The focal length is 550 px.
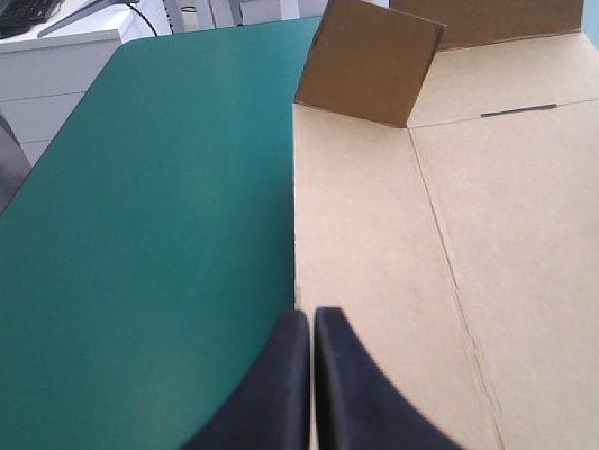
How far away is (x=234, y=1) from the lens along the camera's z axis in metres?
2.669

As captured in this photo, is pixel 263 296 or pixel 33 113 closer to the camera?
pixel 263 296

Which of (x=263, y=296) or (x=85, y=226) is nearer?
(x=263, y=296)

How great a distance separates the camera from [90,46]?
1.368 metres

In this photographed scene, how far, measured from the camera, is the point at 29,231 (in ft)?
1.515

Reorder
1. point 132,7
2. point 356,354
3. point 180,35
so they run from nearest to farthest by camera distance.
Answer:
point 356,354, point 180,35, point 132,7

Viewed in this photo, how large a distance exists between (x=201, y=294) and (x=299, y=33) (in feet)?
1.451

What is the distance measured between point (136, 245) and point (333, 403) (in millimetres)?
368

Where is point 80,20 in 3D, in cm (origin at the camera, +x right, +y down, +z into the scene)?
(-55.9, -52.2, 141.7)

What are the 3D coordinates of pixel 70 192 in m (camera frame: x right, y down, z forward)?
(-0.203, -0.029, 0.496)

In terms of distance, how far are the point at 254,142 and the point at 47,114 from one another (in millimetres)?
1198

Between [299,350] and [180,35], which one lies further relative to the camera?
[180,35]

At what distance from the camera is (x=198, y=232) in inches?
16.89

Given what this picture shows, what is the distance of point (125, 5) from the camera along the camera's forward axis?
1.471m

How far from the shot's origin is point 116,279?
402 mm

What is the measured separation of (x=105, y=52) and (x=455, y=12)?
1.147 meters

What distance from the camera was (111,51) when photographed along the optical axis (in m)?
1.377

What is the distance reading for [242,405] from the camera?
3.18 inches

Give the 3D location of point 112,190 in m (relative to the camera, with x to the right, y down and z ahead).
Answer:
(-0.163, -0.030, 0.489)

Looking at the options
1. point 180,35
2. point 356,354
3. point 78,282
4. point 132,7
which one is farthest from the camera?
point 132,7

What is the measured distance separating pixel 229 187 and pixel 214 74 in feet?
0.752

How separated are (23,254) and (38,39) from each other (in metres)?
1.119

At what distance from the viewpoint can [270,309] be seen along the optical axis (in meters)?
0.358
